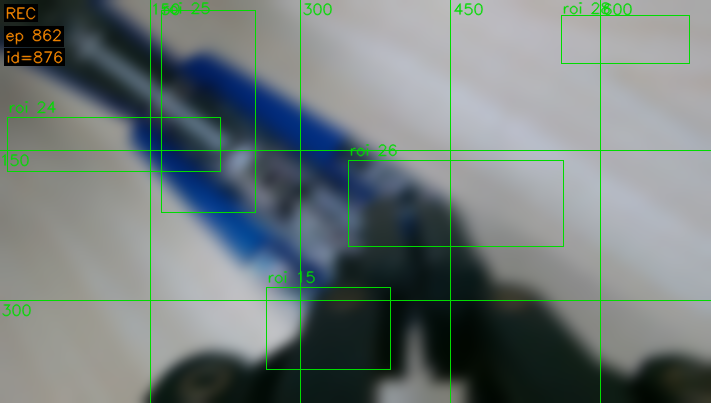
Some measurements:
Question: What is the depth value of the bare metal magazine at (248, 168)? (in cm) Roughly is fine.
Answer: 15 cm.

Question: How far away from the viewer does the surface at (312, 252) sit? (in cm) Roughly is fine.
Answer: 14 cm.

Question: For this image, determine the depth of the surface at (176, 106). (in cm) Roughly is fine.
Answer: 15 cm.

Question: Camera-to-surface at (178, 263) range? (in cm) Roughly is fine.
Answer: 16 cm.

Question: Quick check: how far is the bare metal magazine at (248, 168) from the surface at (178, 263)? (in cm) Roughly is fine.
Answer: 5 cm.

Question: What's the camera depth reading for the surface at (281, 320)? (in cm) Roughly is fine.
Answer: 15 cm.

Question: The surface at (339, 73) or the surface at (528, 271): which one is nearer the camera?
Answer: The surface at (528, 271).

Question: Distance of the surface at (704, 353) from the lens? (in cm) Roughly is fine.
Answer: 11 cm.

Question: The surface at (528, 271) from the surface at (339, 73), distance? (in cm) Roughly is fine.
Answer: 10 cm.

